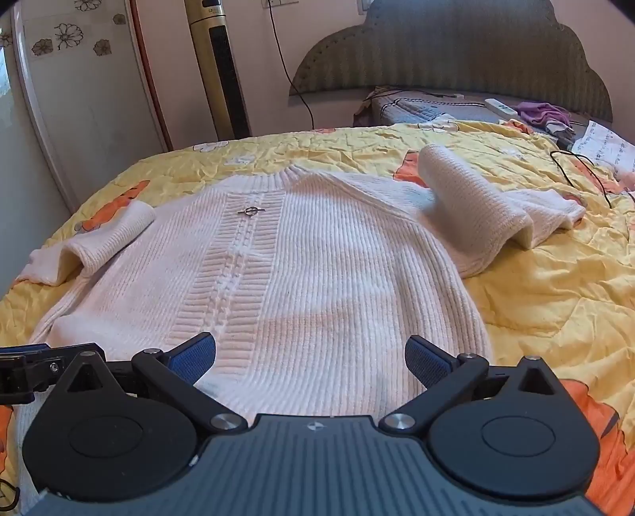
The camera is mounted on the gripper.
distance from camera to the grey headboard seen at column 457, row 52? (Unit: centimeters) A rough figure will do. 101 cm
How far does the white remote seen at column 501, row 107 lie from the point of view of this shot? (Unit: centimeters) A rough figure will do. 82 cm
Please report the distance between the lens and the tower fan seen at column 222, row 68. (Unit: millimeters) 798 mm
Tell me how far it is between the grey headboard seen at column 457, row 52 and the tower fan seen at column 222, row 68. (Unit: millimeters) 1075 mm
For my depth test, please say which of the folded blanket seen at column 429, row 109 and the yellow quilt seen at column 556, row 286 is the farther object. the folded blanket
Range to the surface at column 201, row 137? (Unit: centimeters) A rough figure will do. 142 cm
